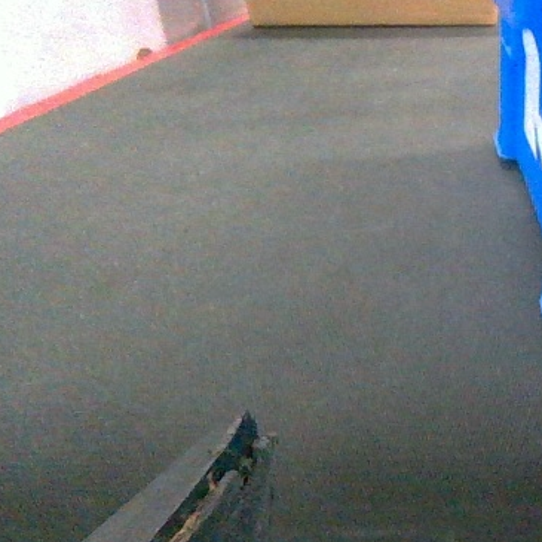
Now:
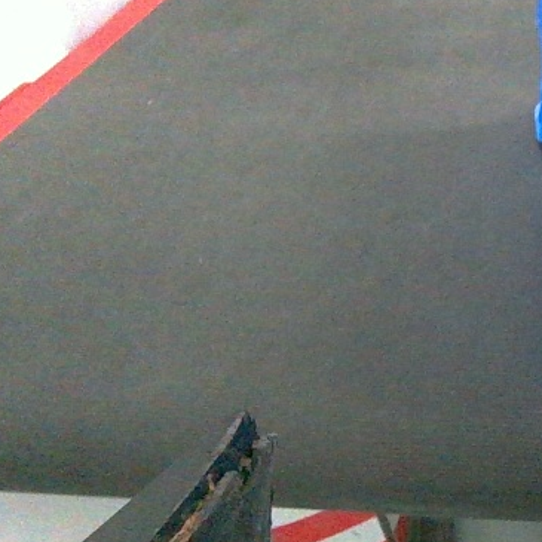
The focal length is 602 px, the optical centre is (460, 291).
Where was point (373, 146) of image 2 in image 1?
[326, 171]
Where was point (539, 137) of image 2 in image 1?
[501, 154]
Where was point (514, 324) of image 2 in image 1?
[488, 306]
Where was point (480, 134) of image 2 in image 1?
[439, 159]
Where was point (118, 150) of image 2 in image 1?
[42, 181]
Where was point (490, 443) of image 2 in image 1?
[468, 423]
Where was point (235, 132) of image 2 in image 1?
[177, 165]
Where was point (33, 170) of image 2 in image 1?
out of view
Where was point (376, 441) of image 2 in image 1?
[321, 428]
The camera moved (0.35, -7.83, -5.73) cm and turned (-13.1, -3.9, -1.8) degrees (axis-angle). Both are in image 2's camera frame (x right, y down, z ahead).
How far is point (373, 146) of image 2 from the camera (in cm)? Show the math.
Match in image 1: (326, 171)
Lens distortion: small
Corrected for the turn = (326, 171) rotated by (13.1, 3.9, 1.8) degrees = (366, 17)
Disparity in y = 17 - 146 = -129 px
Pixels from centre = 17 - 291 = -274 px
Depth = (focal length × move down - pixels from centre × move ahead) / disparity = (602 × (-7.83) - (-274) × (-5.73)) / (-129) = (-4713.66 - 1570.02) / (-129) = -6283.68 / (-129) = 48.7 cm
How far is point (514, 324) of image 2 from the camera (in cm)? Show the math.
Match in image 1: (488, 306)
Lens distortion: small
Corrected for the turn = (488, 306) rotated by (13.1, 3.9, 1.8) degrees = (532, 168)
Disparity in y = 168 - 324 = -156 px
Pixels from centre = 168 - 291 = -123 px
Depth = (focal length × move down - pixels from centre × move ahead) / disparity = (602 × (-7.83) - (-123) × (-5.73)) / (-156) = (-4713.66 - 704.79) / (-156) = -5418.45 / (-156) = 34.7 cm
